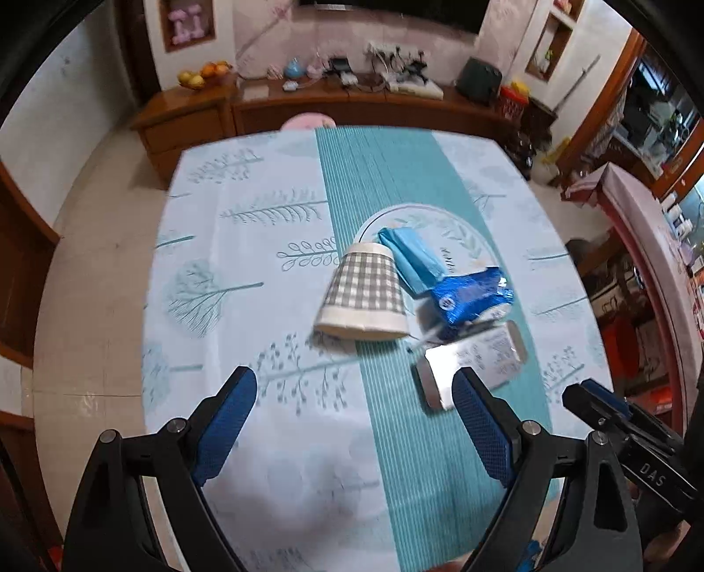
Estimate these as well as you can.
what depth is the point at column 436, row 247 at
In centimetres, please. -> roughly 33.0 centimetres
Please estimate how far the point at column 359, row 111 lies from the point at column 529, row 249. In centimetres, please. -> roughly 121.5 centimetres
Give me the range from the camera to the point at column 529, row 249. In centimetres, please. -> roughly 35.5 centimetres
Find the depth of the point at column 359, row 111. In centimetres, please. -> roughly 115.6 centimetres
For this image, is the camera closer to the point at column 191, row 162 or not, when compared with the point at column 456, row 426? -> no
the depth at the point at column 500, row 495? In centimetres, please. -> roughly 21.0 centimetres
how far away is the point at column 452, row 286 from the camera in this shot
In centimetres, please. -> roughly 26.5 centimetres
